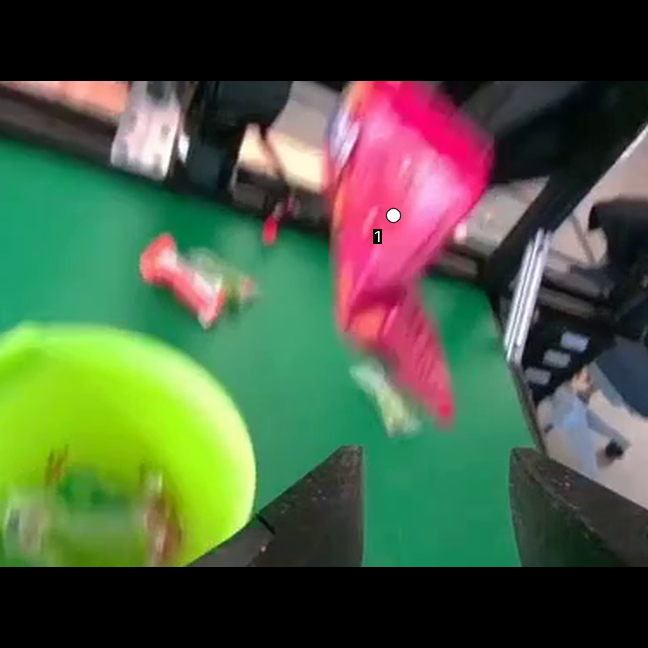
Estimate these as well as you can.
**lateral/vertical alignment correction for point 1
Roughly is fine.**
Left: 9 millimetres, up: 47 millimetres.

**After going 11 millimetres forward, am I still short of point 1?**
Yes.

